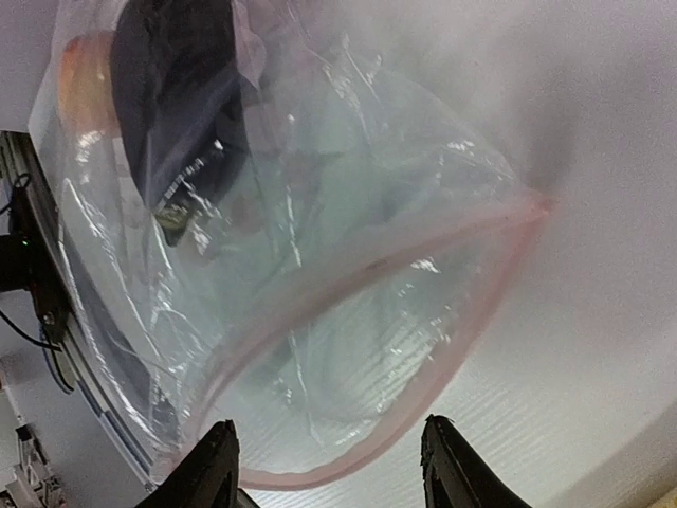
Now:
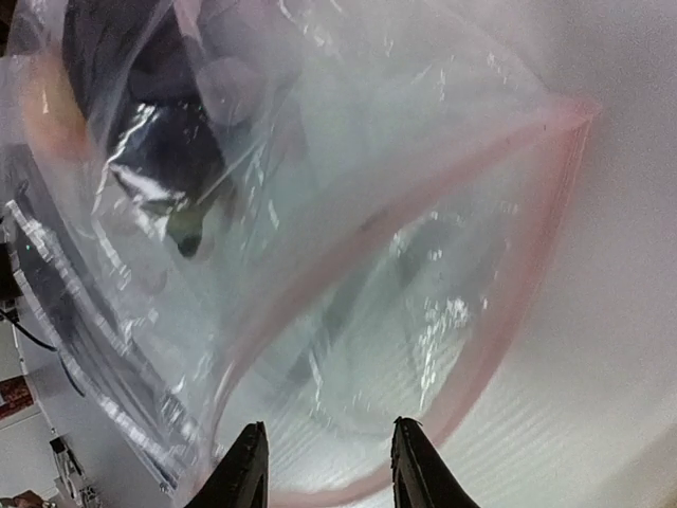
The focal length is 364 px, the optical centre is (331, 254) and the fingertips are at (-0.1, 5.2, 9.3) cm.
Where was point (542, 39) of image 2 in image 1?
[524, 143]
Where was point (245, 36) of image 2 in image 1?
[293, 87]
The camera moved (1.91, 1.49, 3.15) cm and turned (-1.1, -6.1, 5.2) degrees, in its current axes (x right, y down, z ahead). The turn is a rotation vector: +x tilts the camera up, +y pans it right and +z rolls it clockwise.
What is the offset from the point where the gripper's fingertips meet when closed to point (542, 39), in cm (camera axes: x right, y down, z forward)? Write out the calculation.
Same point in image 1: (524, 143)
Lens distortion: too large to triangulate
Estimated depth ~ 9.1 cm
Right of the camera ~ 6.9 cm
Down from the camera ~ -7.1 cm
Offset = (right, down, depth) - fingertips = (6.9, -7.1, 9.1) - (-0.1, 5.2, 9.3) = (7.0, -12.3, -0.2) cm
Between the fingers? no
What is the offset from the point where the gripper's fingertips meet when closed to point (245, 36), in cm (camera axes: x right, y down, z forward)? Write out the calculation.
Same point in image 1: (293, 87)
Lens distortion: too large to triangulate
Estimated depth ~ 14.8 cm
Right of the camera ~ -4.1 cm
Down from the camera ~ -10.4 cm
Offset = (right, down, depth) - fingertips = (-4.1, -10.4, 14.8) - (-0.1, 5.2, 9.3) = (-4.0, -15.6, 5.5) cm
Between the fingers? no
